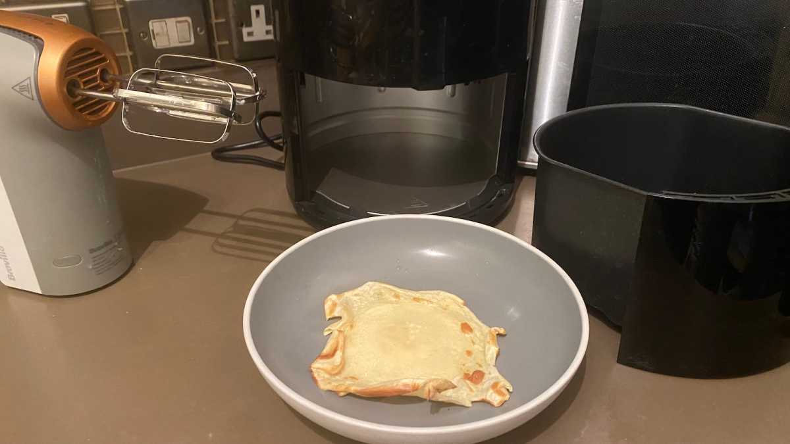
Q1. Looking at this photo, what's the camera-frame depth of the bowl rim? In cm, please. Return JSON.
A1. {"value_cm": 52.7}

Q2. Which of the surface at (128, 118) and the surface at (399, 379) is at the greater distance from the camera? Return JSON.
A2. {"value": "surface at (128, 118)"}

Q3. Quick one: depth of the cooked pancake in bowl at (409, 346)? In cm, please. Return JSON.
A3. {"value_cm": 60.6}

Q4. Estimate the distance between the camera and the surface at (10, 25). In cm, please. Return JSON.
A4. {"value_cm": 61.6}

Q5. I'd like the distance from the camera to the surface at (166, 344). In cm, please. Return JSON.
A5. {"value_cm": 65.1}

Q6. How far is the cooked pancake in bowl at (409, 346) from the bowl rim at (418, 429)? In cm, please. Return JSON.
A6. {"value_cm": 8.7}

